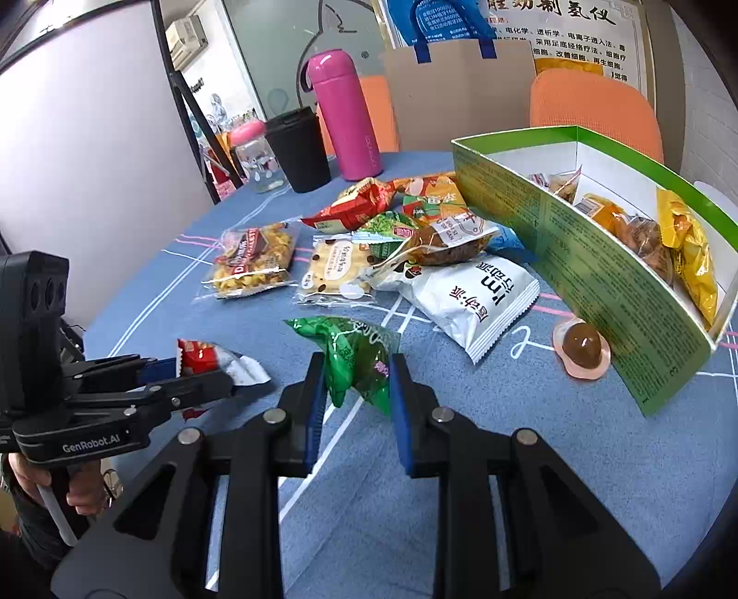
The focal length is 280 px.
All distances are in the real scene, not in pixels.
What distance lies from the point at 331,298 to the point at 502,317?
12.4 cm

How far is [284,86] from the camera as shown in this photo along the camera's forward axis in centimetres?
112.7

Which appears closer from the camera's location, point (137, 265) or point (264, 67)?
point (137, 265)

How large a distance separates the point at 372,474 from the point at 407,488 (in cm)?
2.0

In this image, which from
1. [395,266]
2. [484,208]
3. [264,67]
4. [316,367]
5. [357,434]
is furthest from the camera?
[264,67]

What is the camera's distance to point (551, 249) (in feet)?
0.523

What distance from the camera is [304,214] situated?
14.15 inches

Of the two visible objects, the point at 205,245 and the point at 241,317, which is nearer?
the point at 241,317

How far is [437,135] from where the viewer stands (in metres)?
0.701

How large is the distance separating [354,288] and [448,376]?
96mm

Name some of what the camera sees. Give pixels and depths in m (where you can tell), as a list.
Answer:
- yellow bag [689, 257]
- white pouch [479, 295]: 0.152 m
- biscuit packet [334, 270]: 0.230 m
- crumpled green snack packet [352, 356]: 0.114 m
- green box [581, 272]: 0.133 m
- jelly cup [581, 349]: 0.123 m

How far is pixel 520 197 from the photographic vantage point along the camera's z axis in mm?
174

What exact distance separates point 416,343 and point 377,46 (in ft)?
3.811

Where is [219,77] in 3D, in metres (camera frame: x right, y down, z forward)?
(-0.848, -1.318, 1.231)

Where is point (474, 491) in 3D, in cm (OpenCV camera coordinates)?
(2.7, 4.6, 4.8)

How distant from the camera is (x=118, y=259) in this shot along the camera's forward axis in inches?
20.49

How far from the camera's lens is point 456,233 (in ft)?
0.516

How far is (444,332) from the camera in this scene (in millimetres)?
175
